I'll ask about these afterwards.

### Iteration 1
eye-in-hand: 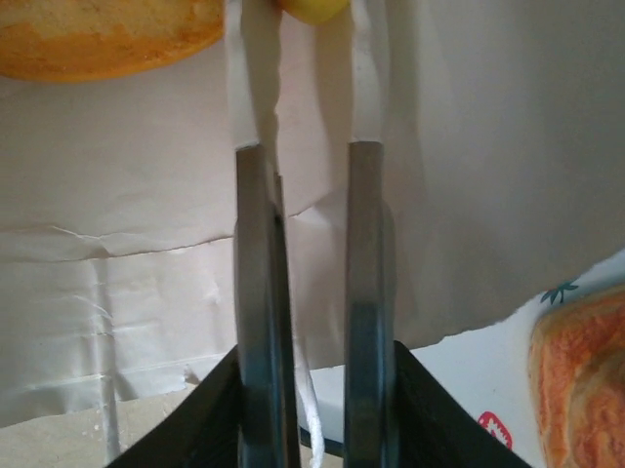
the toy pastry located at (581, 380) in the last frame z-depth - 212 millimeters.
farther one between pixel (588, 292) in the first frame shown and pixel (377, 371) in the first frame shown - Pixel (588, 292) in the first frame shown.

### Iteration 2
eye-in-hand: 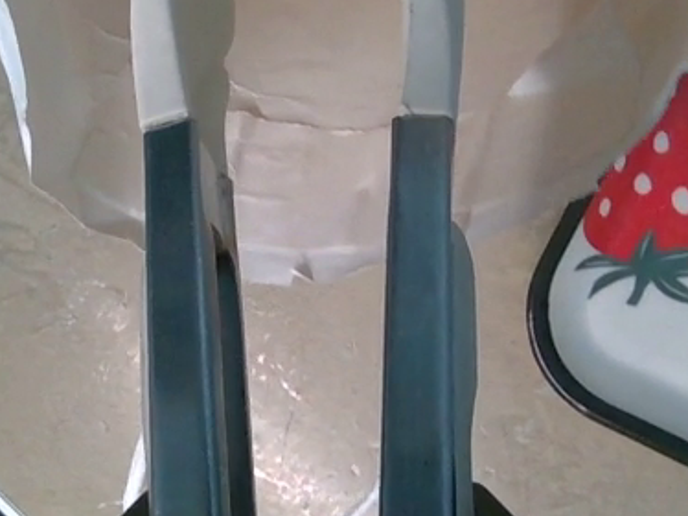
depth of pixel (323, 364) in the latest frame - 307 millimeters.

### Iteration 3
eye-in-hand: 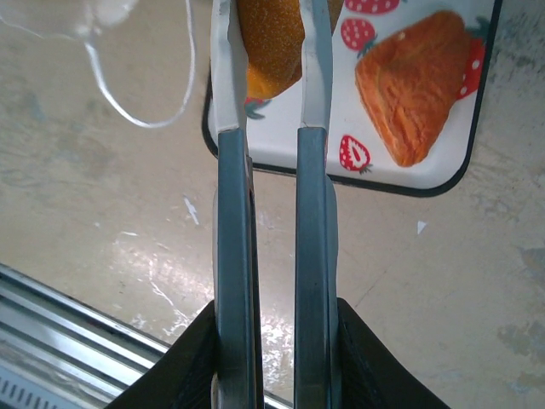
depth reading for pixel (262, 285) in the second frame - 310 millimeters.

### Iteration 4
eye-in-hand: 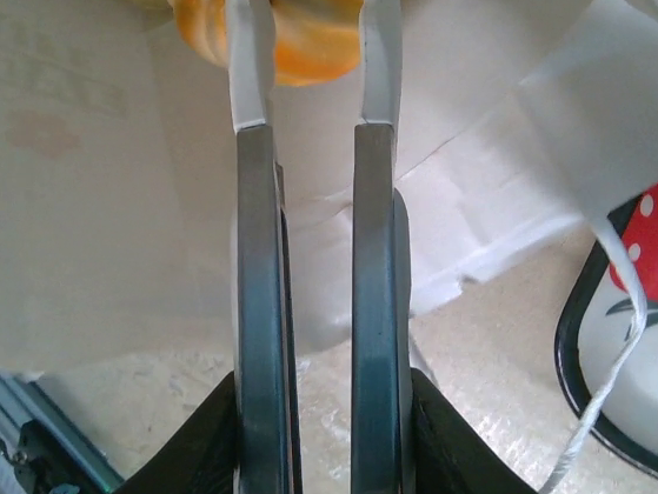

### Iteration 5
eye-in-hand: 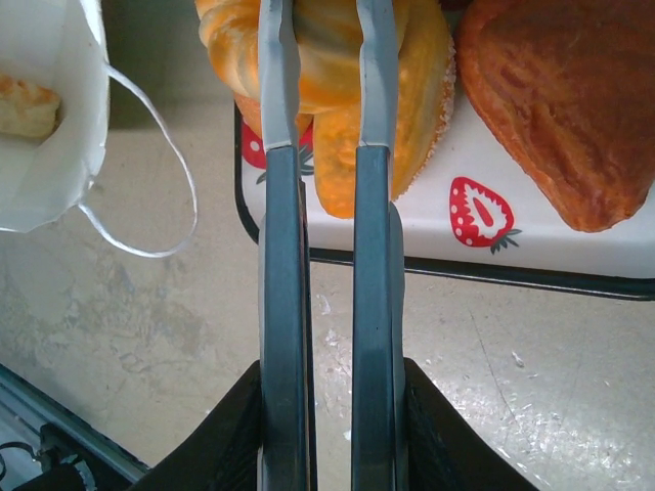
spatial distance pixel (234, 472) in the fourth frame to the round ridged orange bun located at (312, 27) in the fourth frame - 120 millimeters.
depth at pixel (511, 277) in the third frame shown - 336 millimeters.

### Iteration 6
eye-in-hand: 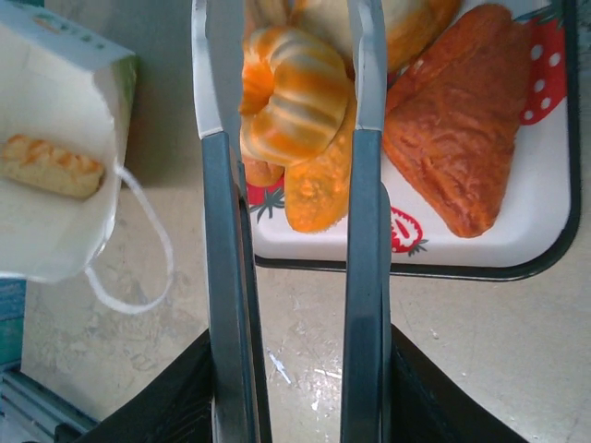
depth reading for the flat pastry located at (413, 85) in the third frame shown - 289 millimeters.
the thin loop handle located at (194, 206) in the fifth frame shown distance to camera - 322 millimeters.
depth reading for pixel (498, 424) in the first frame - 244 millimeters.
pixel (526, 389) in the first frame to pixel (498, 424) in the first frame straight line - 29 millimeters.
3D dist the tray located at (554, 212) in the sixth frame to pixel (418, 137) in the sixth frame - 92 millimeters.
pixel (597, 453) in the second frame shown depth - 289 millimeters.
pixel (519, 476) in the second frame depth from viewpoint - 294 millimeters.
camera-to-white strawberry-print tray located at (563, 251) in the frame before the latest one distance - 187 millimeters.
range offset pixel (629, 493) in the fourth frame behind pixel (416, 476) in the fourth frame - 108 millimeters.
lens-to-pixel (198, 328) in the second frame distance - 85 millimeters.
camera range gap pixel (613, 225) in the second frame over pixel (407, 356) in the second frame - 195 millimeters.
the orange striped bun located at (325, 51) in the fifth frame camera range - 136 millimeters.
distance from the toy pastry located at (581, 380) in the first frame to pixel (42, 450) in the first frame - 313 millimeters.
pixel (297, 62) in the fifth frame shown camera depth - 101 millimeters.
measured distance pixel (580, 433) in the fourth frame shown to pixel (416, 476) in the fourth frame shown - 130 millimeters.
